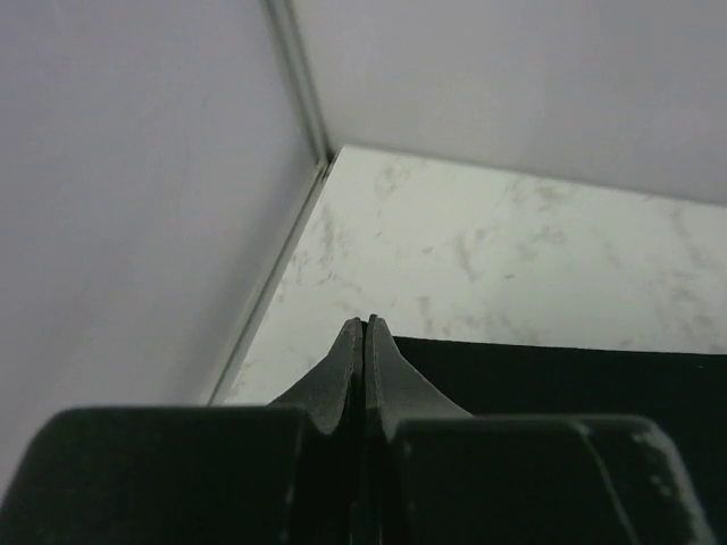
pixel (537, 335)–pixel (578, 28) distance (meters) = 0.331
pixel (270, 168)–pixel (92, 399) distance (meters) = 0.348
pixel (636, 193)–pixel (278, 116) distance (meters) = 0.497
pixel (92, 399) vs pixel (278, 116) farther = pixel (278, 116)
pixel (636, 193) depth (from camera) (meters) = 0.604
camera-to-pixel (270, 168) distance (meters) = 0.603
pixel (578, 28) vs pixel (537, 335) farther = pixel (537, 335)
